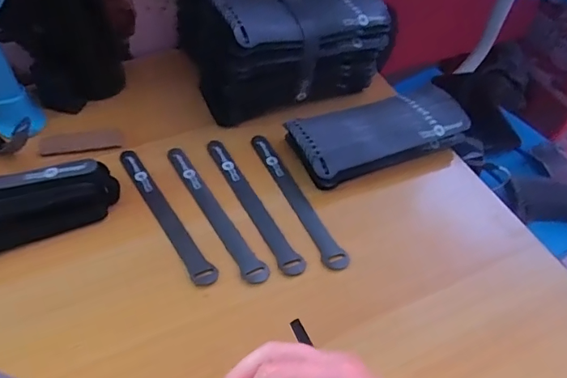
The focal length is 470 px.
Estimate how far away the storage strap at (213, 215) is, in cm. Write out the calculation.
Endpoints: (167, 152), (262, 282)
Physical size ≈ 16.9 cm
Size in pixels = √((262 − 167)² + (282 − 152)²) = 161 px
Depth = focal length × physical size ÷ size in pixels = 470 × 16.9 ÷ 161 = 49.3 cm
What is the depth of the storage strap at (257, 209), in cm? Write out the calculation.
Endpoints: (207, 144), (299, 275)
Physical size ≈ 17.1 cm
Size in pixels = √((299 − 207)² + (275 − 144)²) = 160 px
Depth = focal length × physical size ÷ size in pixels = 470 × 17.1 ÷ 160 = 50.2 cm
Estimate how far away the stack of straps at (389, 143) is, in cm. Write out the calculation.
Endpoints: (300, 159), (460, 106)
Physical size ≈ 19.7 cm
Size in pixels = √((460 − 300)² + (159 − 106)²) = 169 px
Depth = focal length × physical size ÷ size in pixels = 470 × 19.7 ÷ 169 = 54.8 cm
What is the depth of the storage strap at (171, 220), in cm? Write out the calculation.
Endpoints: (120, 154), (211, 284)
Physical size ≈ 16.5 cm
Size in pixels = √((211 − 120)² + (284 − 154)²) = 159 px
Depth = focal length × physical size ÷ size in pixels = 470 × 16.5 ÷ 159 = 48.8 cm
